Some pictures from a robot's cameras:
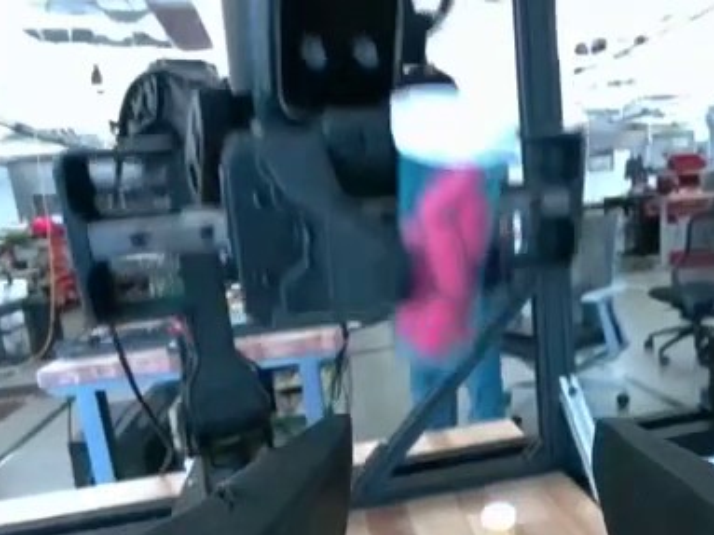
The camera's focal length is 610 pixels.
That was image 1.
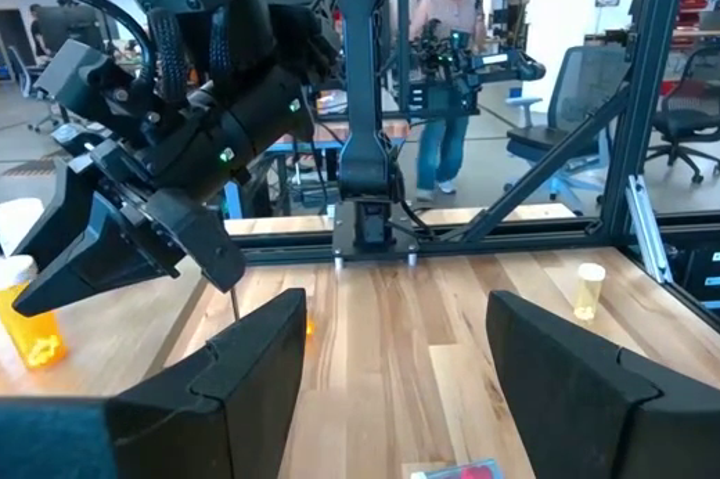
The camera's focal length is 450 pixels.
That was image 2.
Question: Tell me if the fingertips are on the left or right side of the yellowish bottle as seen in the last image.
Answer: right

